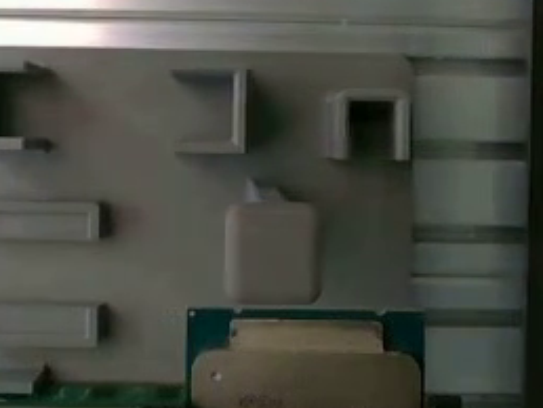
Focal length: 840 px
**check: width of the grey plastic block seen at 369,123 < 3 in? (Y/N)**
Y

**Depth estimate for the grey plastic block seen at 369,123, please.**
I'd estimate 38.2 cm.

